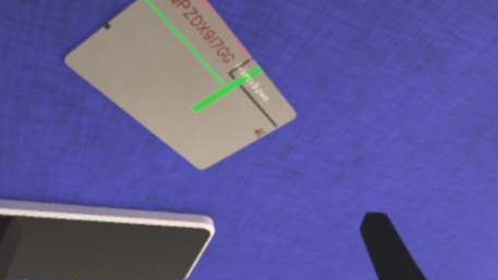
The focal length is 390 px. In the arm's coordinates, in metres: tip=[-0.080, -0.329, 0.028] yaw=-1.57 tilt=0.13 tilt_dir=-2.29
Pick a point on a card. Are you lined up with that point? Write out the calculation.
Card: pixel (182, 74)
Where the gripper would land: (178, 105)
Error right in the picture ≈ 0.002 m
Error up in the picture ≈ 0.016 m
Picture right, in the arm's axes = (cos(yaw), sin(yaw)) = (cos(-1.57), sin(-1.57)) = (0.001, -1.000)
Picture up, in the arm's axes = (-sin(yaw), cos(yaw)) = (1.000, 0.001)
Move = error right × picture right + error up × picture up = 0.002 × (0.001, -1.000) + 0.016 × (1.000, 0.001) = (0.016, -0.002) m
Goal = tip + move = (-0.080, -0.329) + (0.016, -0.002) = (-0.064, -0.331) m
Length of the move = √(0.016² + (-0.002)²) = 0.016 m
Lined up (within 0.02 m)? 0.016 < 0.02, so yes
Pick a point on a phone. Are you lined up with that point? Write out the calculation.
Phone: pixel (65, 240)
Where the gripper would land: (178, 105)
Error right in the picture ≈ -0.062 m
Error up in the picture ≈ -0.081 m
Picture right, in the arm's axes = (cos(yaw), sin(yaw)) = (cos(-1.57), sin(-1.57)) = (0.001, -1.000)
Picture up, in the arm's axes = (-sin(yaw), cos(yaw)) = (1.000, 0.001)
Move = error right × picture right + error up × picture up = -0.062 × (0.001, -1.000) + (-0.081) × (1.000, 0.001) = (-0.081, 0.062) m
Goal = tip + move = (-0.080, -0.329) + (-0.081, 0.062) = (-0.161, -0.267) m
Length of the move = √((-0.081)² + 0.062²) = 0.102 m
Lined up (within 0.02 m)? 0.102 ≥ 0.02, so no
